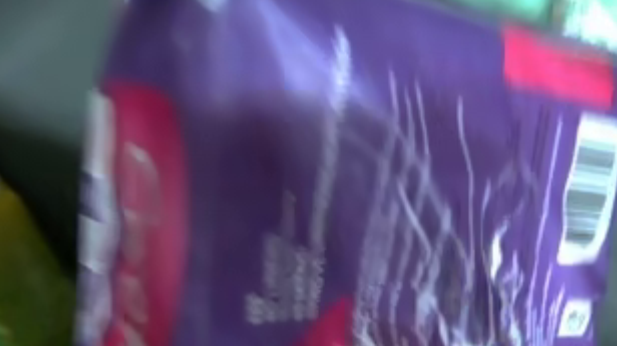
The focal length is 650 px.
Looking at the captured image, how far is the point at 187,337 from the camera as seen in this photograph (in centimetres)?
8.9

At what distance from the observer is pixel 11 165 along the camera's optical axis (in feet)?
0.638

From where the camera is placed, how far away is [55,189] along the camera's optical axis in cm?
19.7

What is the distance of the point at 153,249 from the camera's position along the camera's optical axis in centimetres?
9.0

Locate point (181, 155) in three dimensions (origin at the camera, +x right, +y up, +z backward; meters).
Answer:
(-0.017, 0.002, -0.089)

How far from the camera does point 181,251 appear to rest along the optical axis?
8.9 centimetres

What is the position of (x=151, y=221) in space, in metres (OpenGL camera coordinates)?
(-0.022, -0.007, -0.090)

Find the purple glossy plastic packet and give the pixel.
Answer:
(357, 267)

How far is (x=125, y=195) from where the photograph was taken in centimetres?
9.1

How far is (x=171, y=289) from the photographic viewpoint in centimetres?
9.0

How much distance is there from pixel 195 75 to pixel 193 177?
0.045 feet

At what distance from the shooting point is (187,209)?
89 millimetres
